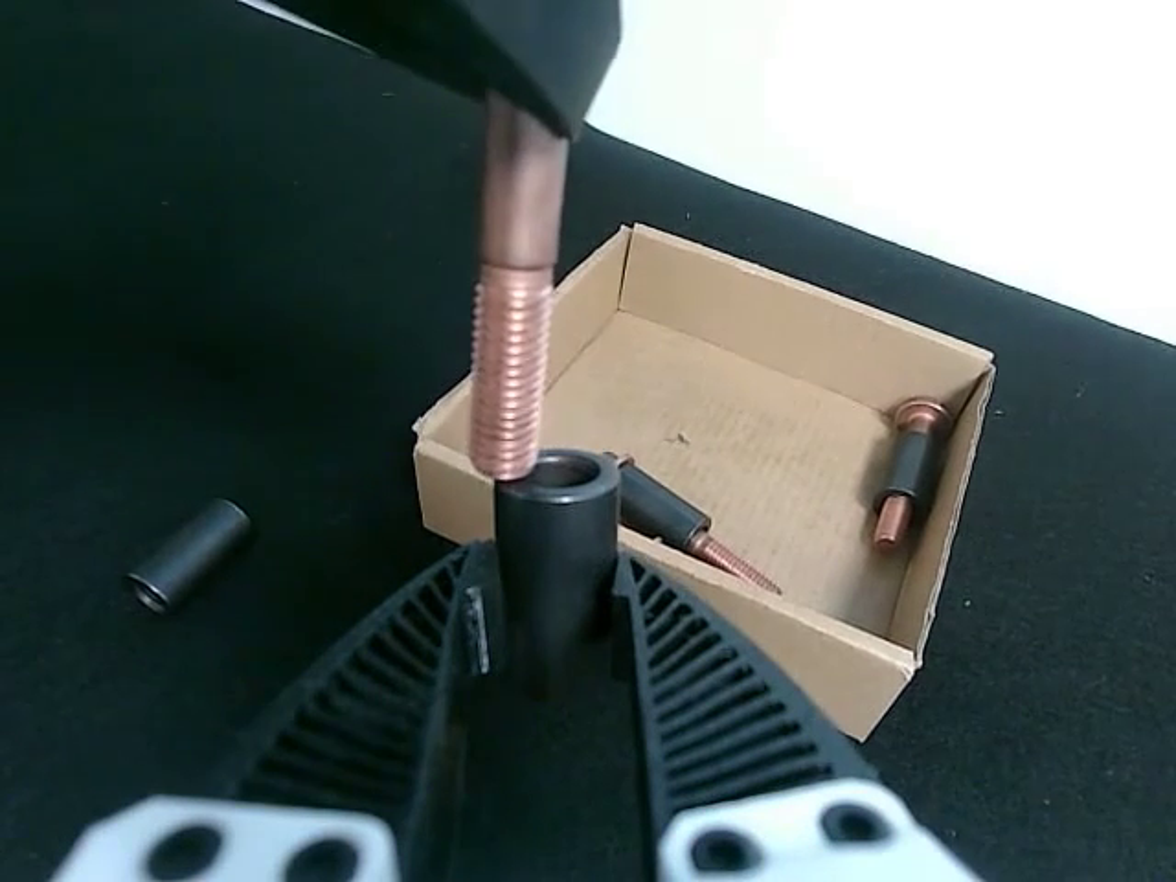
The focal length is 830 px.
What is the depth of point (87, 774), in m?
0.208
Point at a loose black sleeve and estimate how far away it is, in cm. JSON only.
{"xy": [186, 554], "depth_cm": 24.8}
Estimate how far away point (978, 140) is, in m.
0.407
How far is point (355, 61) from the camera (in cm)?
56.2
